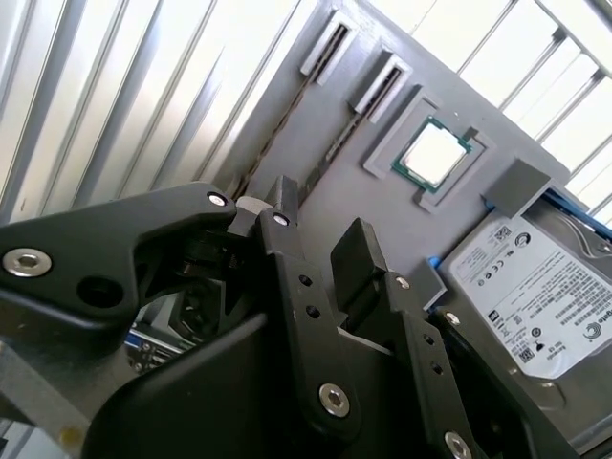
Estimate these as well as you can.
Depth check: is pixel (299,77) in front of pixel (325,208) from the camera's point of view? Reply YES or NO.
YES.
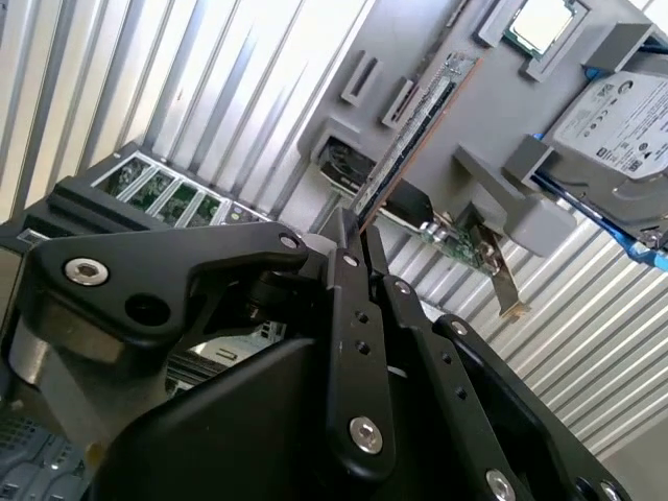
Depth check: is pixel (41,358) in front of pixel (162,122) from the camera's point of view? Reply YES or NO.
YES.
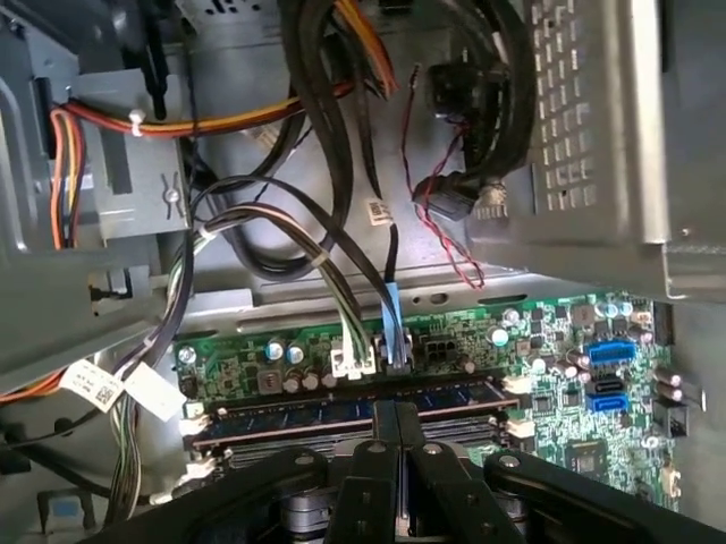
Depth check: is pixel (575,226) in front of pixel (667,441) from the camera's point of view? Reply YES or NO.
YES.
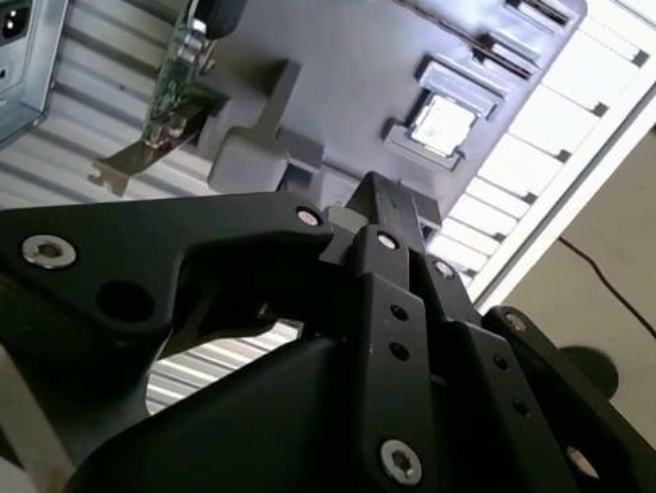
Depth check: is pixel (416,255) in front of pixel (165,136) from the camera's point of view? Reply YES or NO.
YES.
